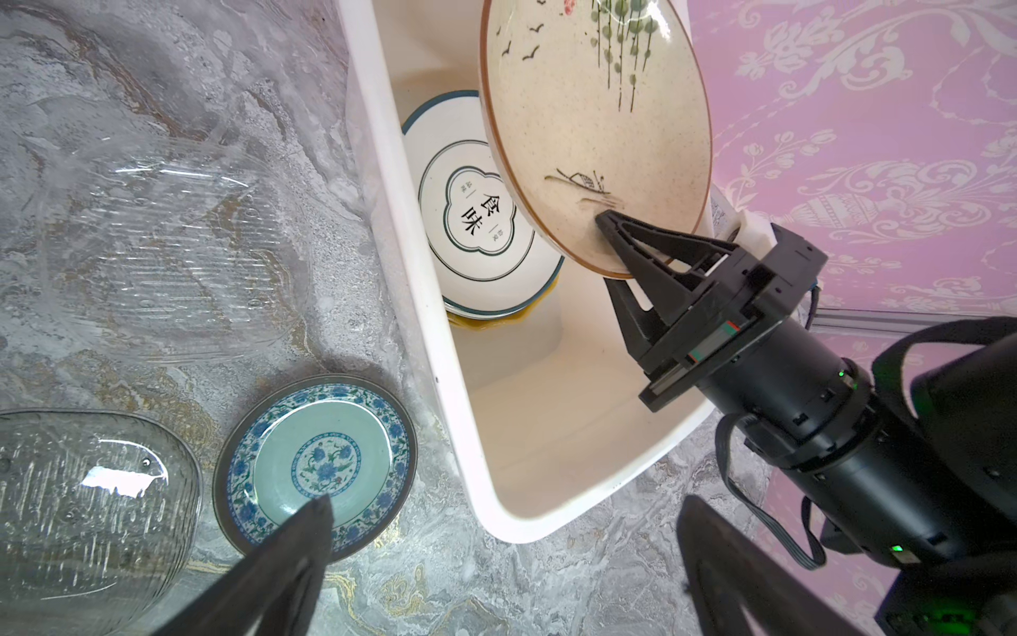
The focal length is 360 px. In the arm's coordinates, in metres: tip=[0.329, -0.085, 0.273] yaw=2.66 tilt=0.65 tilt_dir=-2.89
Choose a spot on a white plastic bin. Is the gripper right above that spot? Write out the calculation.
White plastic bin: at (440, 353)
Spot straight below the gripper: (355, 359)
Offset right in the picture ≈ 0.014 m
Offset up in the picture ≈ 0.030 m
Picture right, in the arm's axes = (cos(yaw), sin(yaw)) = (cos(2.66), sin(2.66)) = (-0.886, 0.463)
Picture up, in the arm's axes = (-sin(yaw), cos(yaw)) = (-0.463, -0.886)
Move = offset right × picture right + offset up × picture up = 0.014 × (-0.886, 0.463) + 0.030 × (-0.463, -0.886) = (-0.026, -0.020) m
Target = tip + move = (0.329, -0.085) + (-0.026, -0.020) = (0.303, -0.105) m
Length of the move = √((-0.026)² + (-0.020)²) = 0.033 m
Lined up (within 0.02 m)? 0.033 ≥ 0.02, so no
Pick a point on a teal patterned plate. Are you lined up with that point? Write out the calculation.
Teal patterned plate: at (314, 457)
Spot straight below the gripper: (355, 359)
Offset right in the picture ≈ -0.034 m
Offset up in the picture ≈ -0.075 m
Picture right, in the arm's axes = (cos(yaw), sin(yaw)) = (cos(2.66), sin(2.66)) = (-0.886, 0.463)
Picture up, in the arm's axes = (-sin(yaw), cos(yaw)) = (-0.463, -0.886)
Move = offset right × picture right + offset up × picture up = -0.034 × (-0.886, 0.463) + (-0.075) × (-0.463, -0.886) = (0.065, 0.051) m
Target = tip + move = (0.329, -0.085) + (0.065, 0.051) = (0.394, -0.034) m
Length of the move = √(0.065² + 0.051²) = 0.083 m
Lined up (within 0.02 m)? 0.083 ≥ 0.02, so no
